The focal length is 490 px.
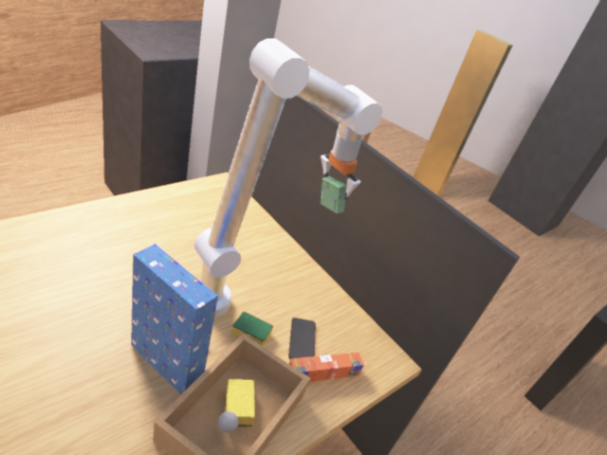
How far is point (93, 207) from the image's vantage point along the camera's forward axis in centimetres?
157.0

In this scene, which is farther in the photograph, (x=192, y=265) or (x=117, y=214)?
(x=117, y=214)

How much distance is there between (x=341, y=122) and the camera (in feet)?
4.037

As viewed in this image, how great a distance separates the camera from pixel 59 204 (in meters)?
2.657

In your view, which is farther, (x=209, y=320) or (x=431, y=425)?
(x=431, y=425)

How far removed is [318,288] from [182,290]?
607 millimetres

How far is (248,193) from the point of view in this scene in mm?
1141

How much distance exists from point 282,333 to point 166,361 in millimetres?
339

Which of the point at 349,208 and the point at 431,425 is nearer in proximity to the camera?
the point at 349,208

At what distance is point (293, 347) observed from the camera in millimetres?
1307

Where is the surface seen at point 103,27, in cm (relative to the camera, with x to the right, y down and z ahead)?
(-93.3, -93.7, 230.9)

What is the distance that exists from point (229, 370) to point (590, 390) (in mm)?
2107

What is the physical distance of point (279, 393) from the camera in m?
1.195

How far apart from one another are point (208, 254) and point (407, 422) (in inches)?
37.78

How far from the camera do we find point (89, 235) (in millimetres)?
1469

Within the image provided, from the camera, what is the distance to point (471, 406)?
223.5 centimetres

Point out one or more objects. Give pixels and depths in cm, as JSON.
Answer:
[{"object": "sponge", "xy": [241, 400], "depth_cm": 111.4}, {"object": "phone", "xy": [302, 338], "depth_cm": 133.6}, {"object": "ball", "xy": [228, 422], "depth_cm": 103.7}]

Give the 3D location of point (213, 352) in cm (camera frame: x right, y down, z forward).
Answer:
(-22.7, 31.5, 124.9)
